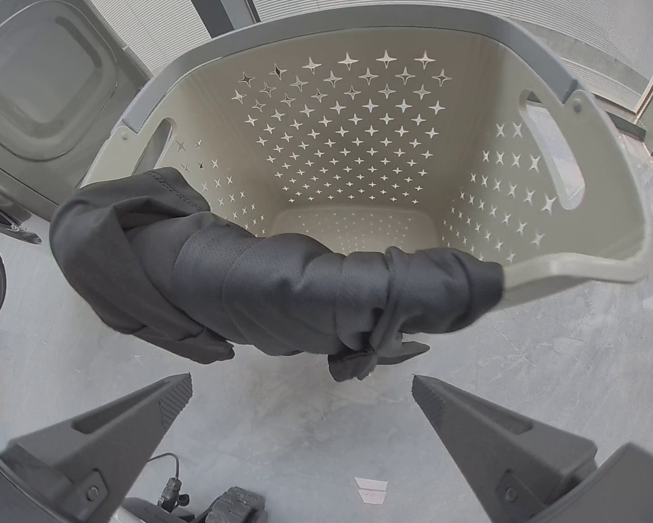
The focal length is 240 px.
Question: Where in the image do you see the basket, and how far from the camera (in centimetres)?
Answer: (369, 228), 46.2 centimeters

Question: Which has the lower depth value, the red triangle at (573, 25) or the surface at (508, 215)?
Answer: not found

